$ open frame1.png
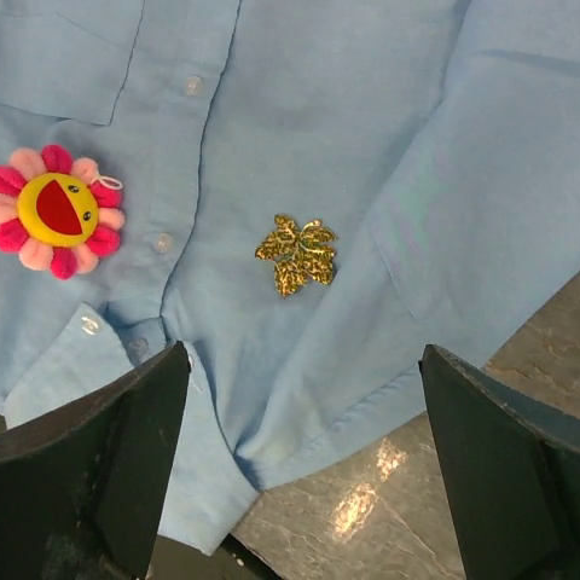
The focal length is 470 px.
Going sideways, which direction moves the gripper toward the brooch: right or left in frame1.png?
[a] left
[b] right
[a]
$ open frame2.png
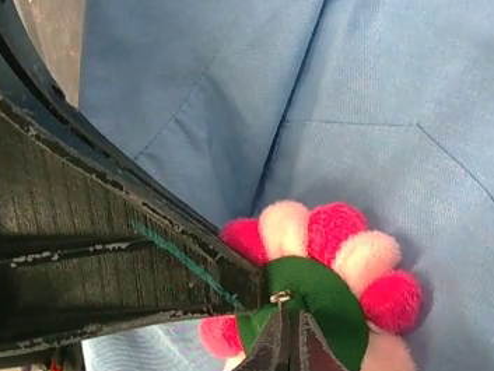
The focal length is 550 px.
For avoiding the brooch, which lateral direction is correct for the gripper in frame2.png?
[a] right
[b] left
[b]
